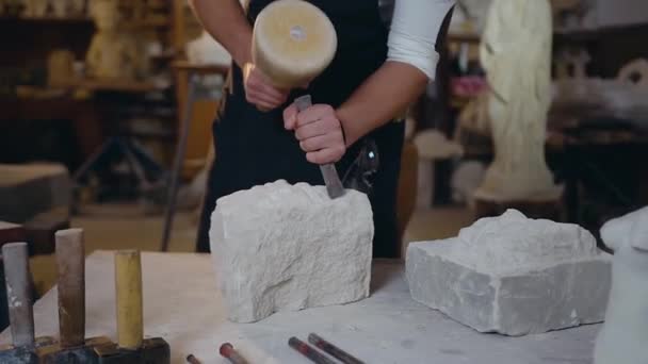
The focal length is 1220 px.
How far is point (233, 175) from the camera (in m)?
2.474
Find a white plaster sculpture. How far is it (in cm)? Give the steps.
Pixel: (513, 276)
Edges: (406, 271), (609, 278)
Size in pixels = √((609 - 406)² + (278 - 271)²) = 203 px
Real size ≈ 33.0 cm
Distance = focal length · real size / size in pixels = 1220 · 33.0 / 203 = 198.3 cm
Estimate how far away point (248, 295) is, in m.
2.006
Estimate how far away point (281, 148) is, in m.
2.409
